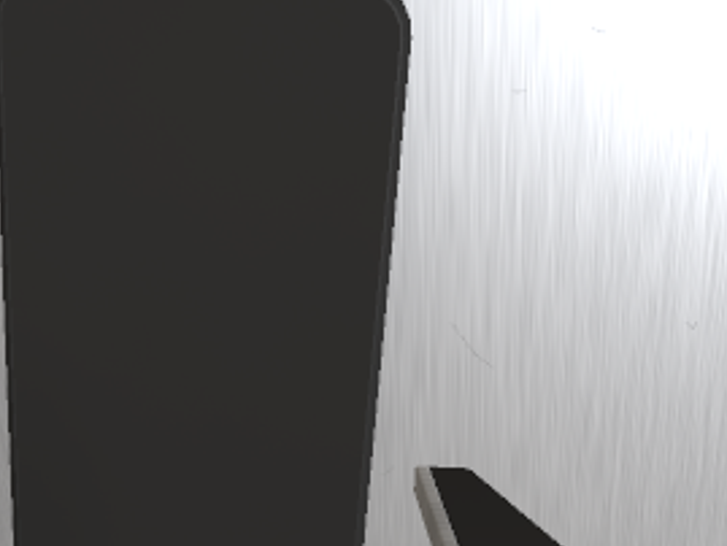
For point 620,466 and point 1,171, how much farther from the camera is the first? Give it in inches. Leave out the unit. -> 1.5
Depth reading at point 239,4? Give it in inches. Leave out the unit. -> 5.1
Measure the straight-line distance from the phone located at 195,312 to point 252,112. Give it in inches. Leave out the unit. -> 1.4
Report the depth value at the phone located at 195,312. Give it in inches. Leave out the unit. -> 5.8
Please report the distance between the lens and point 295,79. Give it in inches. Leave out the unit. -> 5.3
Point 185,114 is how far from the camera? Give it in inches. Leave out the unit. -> 5.3
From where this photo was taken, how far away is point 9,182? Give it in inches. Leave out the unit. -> 5.3
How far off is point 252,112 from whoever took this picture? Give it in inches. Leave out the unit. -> 5.3
